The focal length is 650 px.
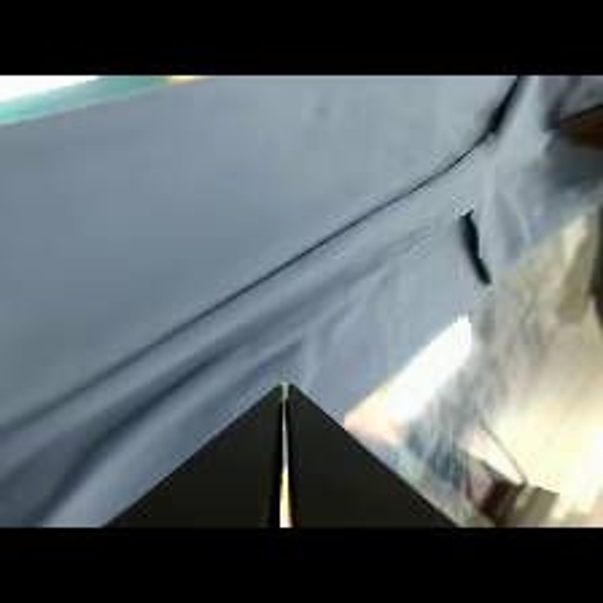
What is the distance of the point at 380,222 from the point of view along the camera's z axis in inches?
15.49

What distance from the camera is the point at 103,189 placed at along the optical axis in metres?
0.263

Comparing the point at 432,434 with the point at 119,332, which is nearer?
the point at 119,332

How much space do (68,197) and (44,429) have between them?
0.091 meters

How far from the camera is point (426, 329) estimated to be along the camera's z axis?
444mm

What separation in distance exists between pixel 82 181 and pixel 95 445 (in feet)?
0.353

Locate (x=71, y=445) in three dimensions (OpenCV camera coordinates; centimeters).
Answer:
(-8.4, 5.4, 25.9)

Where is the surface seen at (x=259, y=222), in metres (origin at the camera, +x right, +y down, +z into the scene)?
(-0.011, -0.045, 0.324)

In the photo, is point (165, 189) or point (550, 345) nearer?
point (165, 189)

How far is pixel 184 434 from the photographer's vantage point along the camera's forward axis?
297 mm

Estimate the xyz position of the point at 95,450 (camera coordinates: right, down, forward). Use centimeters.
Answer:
(-7.6, 5.7, 26.7)

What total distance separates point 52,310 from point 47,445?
0.053 metres

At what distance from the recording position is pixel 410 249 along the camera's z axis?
0.422 metres

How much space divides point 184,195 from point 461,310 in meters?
0.261

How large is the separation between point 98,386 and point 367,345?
7.21 inches

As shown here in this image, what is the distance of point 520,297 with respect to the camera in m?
0.545

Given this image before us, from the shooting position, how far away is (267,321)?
13.11 inches

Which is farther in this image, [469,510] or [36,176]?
[469,510]

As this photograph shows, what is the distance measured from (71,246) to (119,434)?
3.22 inches

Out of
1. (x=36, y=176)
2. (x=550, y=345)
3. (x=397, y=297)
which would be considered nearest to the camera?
(x=36, y=176)

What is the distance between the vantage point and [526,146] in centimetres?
52.8

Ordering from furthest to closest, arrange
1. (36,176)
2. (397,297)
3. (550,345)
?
(550,345) → (397,297) → (36,176)

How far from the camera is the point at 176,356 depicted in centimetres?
29.3
